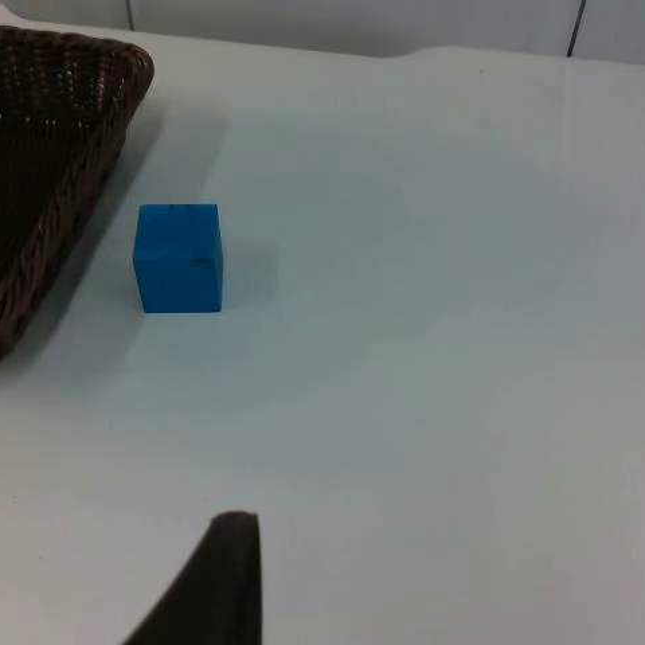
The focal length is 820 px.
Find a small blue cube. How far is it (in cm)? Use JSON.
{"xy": [179, 242], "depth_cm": 47.3}
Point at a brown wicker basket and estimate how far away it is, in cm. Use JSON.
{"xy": [11, 117], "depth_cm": 59.0}
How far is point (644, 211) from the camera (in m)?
0.56
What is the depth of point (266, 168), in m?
0.59
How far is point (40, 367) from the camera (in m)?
0.47
